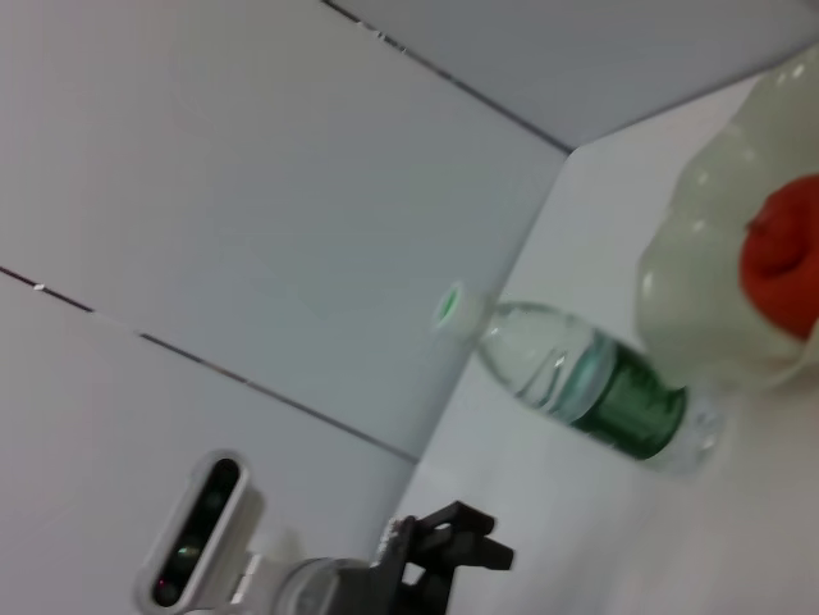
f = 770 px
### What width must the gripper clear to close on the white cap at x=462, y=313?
0.029 meters.

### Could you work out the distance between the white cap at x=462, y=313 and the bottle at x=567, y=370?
0.068 meters.

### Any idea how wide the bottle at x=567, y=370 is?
0.055 meters.

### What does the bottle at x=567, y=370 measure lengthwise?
0.179 meters.

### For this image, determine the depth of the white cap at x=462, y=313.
0.421 meters.

